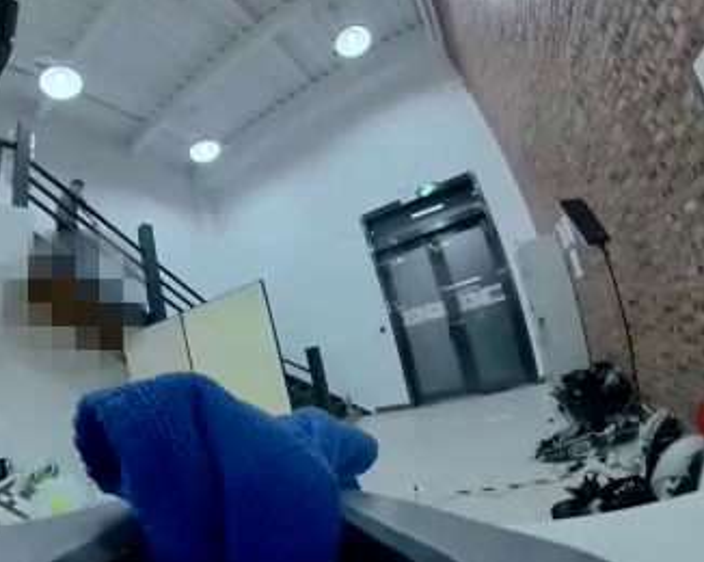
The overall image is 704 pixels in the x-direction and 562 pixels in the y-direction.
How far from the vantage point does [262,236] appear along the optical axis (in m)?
6.51

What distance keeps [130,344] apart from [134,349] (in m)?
0.09

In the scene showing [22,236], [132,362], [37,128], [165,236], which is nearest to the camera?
[22,236]

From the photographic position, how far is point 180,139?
6140 millimetres

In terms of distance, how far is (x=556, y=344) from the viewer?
3.89m

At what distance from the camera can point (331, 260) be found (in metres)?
6.04

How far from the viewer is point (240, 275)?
658.2cm

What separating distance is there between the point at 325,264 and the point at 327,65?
388.5cm

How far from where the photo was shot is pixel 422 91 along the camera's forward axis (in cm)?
568.3

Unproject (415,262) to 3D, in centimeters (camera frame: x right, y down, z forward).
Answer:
(107.1, -31.3, 567.6)

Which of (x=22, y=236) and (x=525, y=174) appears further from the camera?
(x=525, y=174)

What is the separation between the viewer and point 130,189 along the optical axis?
519.5 cm

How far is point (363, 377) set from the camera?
566.2cm

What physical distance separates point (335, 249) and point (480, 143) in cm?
301.0

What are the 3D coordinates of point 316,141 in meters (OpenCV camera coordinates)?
(-0.602, -2.730, 6.263)

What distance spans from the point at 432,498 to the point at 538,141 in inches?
141.37

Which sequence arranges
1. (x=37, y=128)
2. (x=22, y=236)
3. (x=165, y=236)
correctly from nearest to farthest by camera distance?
(x=22, y=236) → (x=37, y=128) → (x=165, y=236)

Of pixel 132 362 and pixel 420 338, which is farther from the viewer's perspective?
pixel 420 338

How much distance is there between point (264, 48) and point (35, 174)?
13.862ft

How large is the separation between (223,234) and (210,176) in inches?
59.99

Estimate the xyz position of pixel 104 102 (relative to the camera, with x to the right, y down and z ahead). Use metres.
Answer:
(-4.125, -3.411, 4.437)

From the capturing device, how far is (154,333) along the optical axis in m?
2.85

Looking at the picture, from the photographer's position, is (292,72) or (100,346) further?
(292,72)
